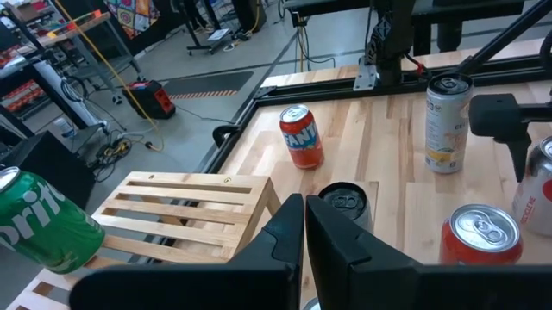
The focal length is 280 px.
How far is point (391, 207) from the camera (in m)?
0.448
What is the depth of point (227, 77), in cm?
337.7
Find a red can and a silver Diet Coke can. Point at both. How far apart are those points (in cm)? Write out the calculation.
Red can: pixel (297, 125), depth ≈ 50.0 cm
Silver Diet Coke can: pixel (531, 203), depth ≈ 33.4 cm
Gap across the image ≈ 29.4 cm
Depth gap = 50.0 - 33.4 = 16.6 cm
Total distance = sqrt(gap across the image^2 + depth gap^2) = sqrt(29.4^2 + 16.6^2) = 33.8 cm
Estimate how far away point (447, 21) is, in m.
0.827
